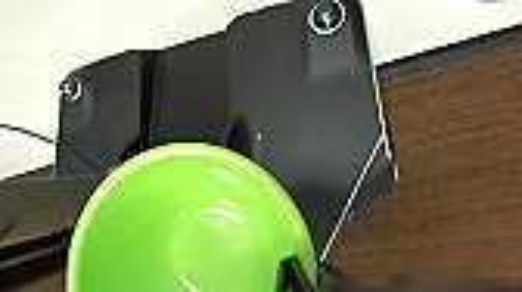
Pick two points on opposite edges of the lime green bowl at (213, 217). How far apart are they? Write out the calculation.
Real size: about 12.6 cm
Opposite edges: (82, 217), (299, 217)
Size in the image = 299 - 82 = 217 px
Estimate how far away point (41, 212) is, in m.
0.211
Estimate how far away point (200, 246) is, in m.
0.186
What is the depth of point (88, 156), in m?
0.565
